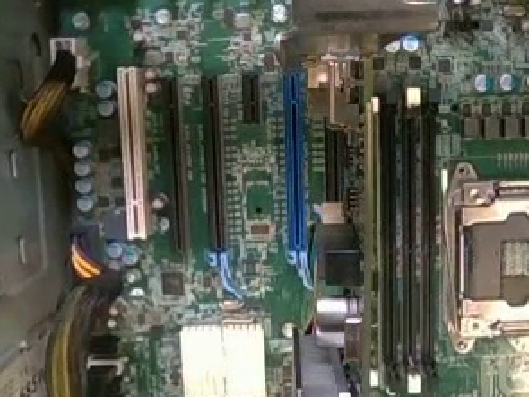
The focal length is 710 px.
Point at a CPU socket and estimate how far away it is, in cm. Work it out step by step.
Pixel: (515, 255)
Opposite edges: (516, 182), (516, 335)
Apparent span = 335 - 182 = 153 px
True span ≈ 8.1 cm
Depth = focal length * true span / apparent span = 710 * 8.1 / 153 = 37.6 cm
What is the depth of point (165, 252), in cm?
37.2
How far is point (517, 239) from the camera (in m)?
0.369
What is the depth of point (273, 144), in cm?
36.3
